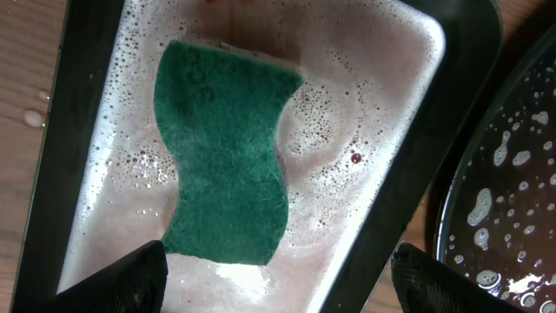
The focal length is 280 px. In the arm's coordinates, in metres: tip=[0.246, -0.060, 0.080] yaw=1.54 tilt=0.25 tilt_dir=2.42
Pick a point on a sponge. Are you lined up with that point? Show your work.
Sponge: pixel (228, 149)
Where the gripper would land: (259, 187)
Offset right in the picture: about -0.017 m
Offset up in the picture: about 0.022 m
Picture right, in the arm's axes = (cos(yaw), sin(yaw)) = (cos(1.54), sin(1.54)) = (0.031, 1.000)
Picture up, in the arm's axes = (-sin(yaw), cos(yaw)) = (-1.000, 0.031)
Move = offset right * picture right + offset up * picture up = -0.017 * (0.031, 1.000) + 0.022 * (-1.000, 0.031) = (-0.023, -0.016) m
Target = tip + move = (0.246, -0.060) + (-0.023, -0.016) = (0.223, -0.076) m
Distance to move = sqrt((-0.023)^2 + (-0.016)^2) = 0.028 m
Lined up (within 0.02 m)? 0.028 >= 0.02, so no
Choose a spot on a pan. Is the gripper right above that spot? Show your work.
Pan: pixel (78, 113)
Where the gripper would land: (259, 187)
Offset right in the picture: about -0.099 m
Offset up in the picture: about 0.038 m
Picture right, in the arm's axes = (cos(yaw), sin(yaw)) = (cos(1.54), sin(1.54)) = (0.031, 1.000)
Picture up, in the arm's axes = (-sin(yaw), cos(yaw)) = (-1.000, 0.031)
Move = offset right * picture right + offset up * picture up = -0.099 * (0.031, 1.000) + 0.038 * (-1.000, 0.031) = (-0.041, -0.098) m
Target = tip + move = (0.246, -0.060) + (-0.041, -0.098) = (0.205, -0.158) m
Distance to move = sqrt((-0.041)^2 + (-0.098)^2) = 0.106 m
Lined up (within 0.02 m)? 0.106 >= 0.02, so no
